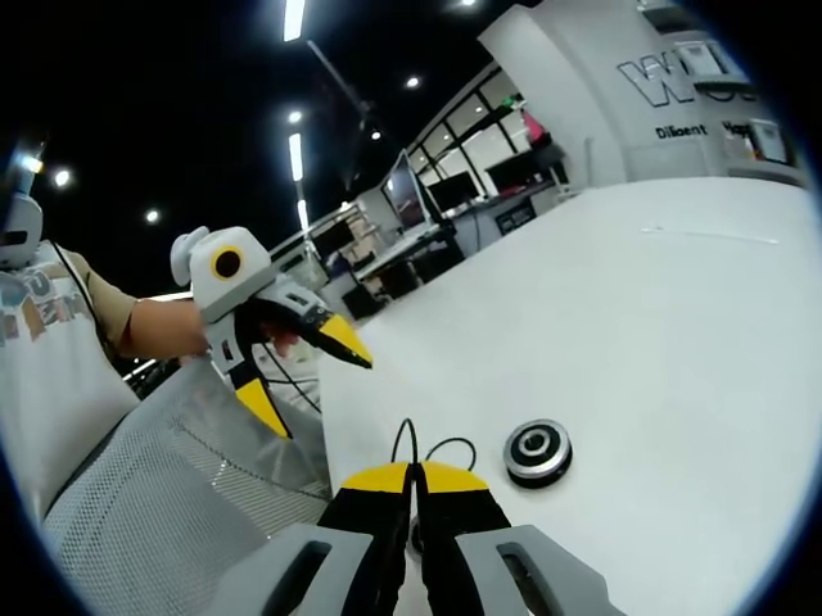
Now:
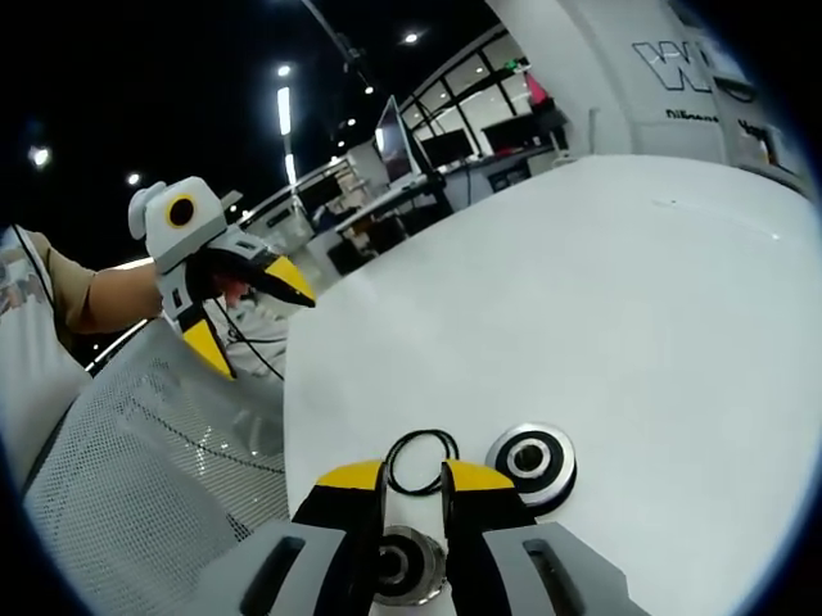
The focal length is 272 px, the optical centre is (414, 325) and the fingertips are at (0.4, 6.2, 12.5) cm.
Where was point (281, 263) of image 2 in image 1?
[336, 323]
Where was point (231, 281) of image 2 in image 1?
[281, 331]
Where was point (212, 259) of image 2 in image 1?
[260, 308]
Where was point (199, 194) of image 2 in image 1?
[246, 246]
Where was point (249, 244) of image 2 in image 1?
[300, 298]
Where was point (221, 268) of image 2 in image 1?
[269, 317]
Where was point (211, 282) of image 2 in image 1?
[259, 329]
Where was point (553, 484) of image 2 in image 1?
[551, 461]
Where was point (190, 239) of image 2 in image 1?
[238, 290]
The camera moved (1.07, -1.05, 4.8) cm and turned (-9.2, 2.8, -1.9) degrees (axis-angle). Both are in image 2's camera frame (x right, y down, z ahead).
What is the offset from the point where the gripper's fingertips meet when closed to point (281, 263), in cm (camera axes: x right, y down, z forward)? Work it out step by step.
Same point in image 1: (336, 323)
Lens distortion: too large to triangulate
Depth ≈ 18.0 cm
Right of the camera ≈ -9.8 cm
Down from the camera ≈ -4.5 cm
From the fingertips = (right, down, depth) − fingertips = (-9.8, -4.5, 18.0) − (0.4, 6.2, 12.5) = (-10.2, -10.7, 5.5) cm
If I closed now, would that point be between the fingertips? no
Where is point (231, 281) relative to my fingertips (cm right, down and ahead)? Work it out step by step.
Same point in image 1: (281, 331)
Lens distortion: too large to triangulate
Depth ≈ 20.8 cm
Right of the camera ≈ -16.9 cm
Down from the camera ≈ -4.0 cm
From the fingertips = (right, down, depth) − fingertips = (-16.9, -4.0, 20.8) − (0.4, 6.2, 12.5) = (-17.3, -10.2, 8.3) cm
If I closed now, would that point be between the fingertips? no
